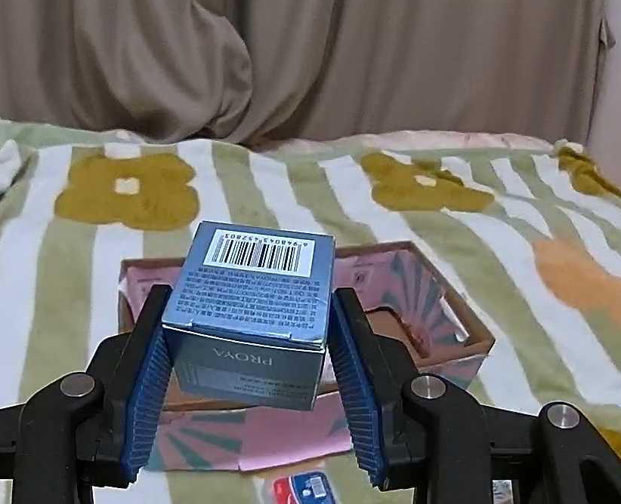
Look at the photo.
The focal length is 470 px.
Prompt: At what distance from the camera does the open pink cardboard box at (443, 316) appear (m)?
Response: 0.469 meters

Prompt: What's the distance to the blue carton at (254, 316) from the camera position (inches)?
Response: 3.9 inches

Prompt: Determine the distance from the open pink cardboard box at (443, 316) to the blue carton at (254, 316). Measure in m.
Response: 0.403 meters

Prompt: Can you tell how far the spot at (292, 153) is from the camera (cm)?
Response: 102.9 centimeters

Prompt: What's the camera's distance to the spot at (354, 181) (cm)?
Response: 88.0 centimeters

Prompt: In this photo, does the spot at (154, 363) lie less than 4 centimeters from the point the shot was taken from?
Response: no

